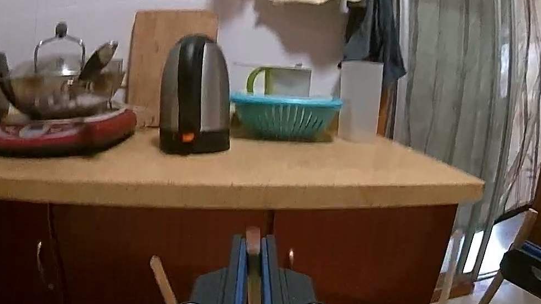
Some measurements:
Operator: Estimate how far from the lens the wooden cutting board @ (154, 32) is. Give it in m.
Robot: about 0.937 metres
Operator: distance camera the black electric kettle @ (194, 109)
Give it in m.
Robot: about 0.629 metres
